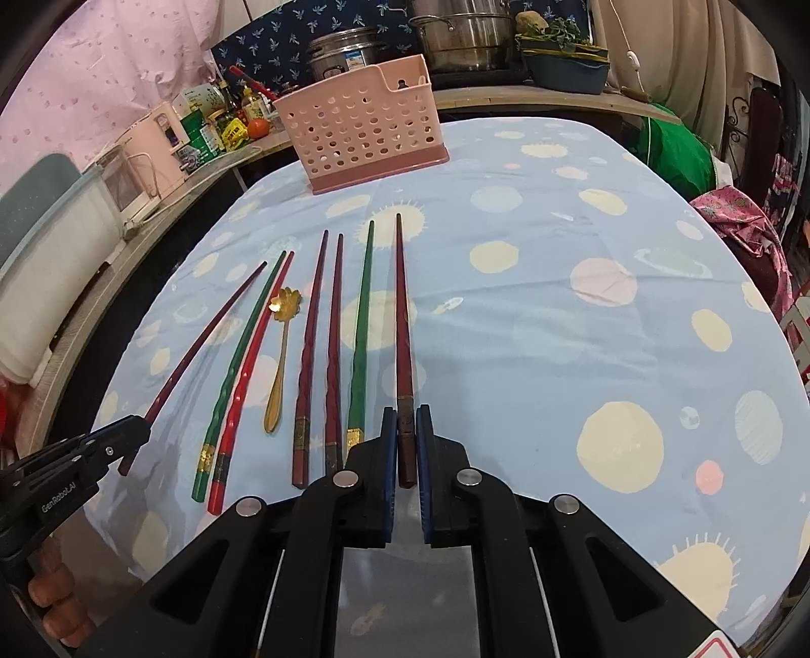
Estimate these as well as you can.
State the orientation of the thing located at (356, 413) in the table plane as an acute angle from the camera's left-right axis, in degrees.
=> 87°.
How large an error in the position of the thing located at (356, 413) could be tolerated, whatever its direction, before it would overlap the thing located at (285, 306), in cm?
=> 4.5 centimetres.
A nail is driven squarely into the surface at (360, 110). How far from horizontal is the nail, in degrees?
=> 1°.
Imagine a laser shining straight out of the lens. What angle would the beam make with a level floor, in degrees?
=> 48°.
